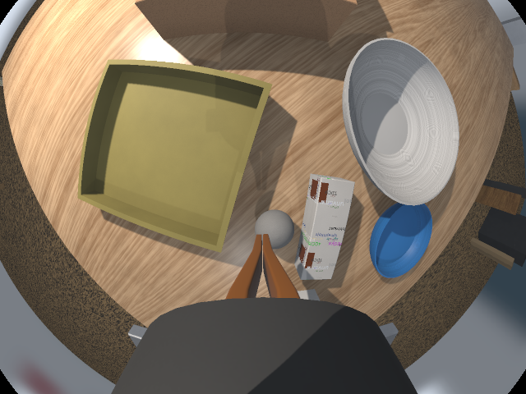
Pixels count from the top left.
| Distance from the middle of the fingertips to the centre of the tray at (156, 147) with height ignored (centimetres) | 13 |
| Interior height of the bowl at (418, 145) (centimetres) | 6 |
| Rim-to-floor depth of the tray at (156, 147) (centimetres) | 3 |
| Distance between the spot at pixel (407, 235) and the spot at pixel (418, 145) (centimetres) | 13 |
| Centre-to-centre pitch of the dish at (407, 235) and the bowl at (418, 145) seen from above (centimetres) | 15 |
